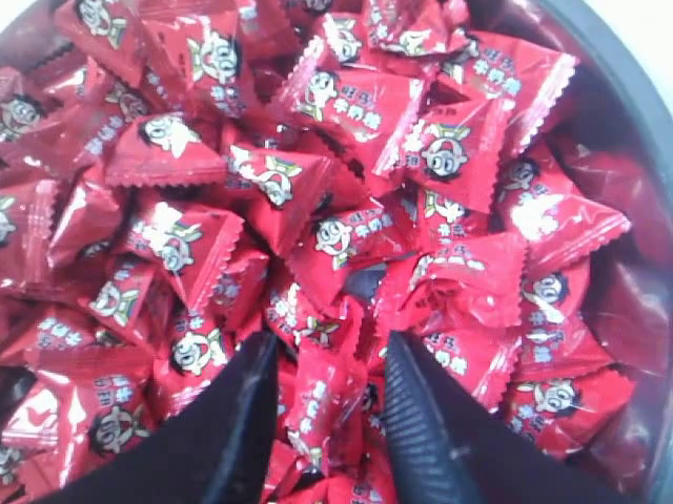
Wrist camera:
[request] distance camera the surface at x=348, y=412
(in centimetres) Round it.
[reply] 14 cm
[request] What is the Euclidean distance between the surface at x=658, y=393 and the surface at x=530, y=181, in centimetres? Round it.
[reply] 6 cm
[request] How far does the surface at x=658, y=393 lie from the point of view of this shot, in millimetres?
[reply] 128 mm
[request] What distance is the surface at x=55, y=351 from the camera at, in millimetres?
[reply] 147 mm
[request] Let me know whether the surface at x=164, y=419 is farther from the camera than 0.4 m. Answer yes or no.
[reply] No
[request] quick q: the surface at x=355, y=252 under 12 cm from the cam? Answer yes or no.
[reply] No
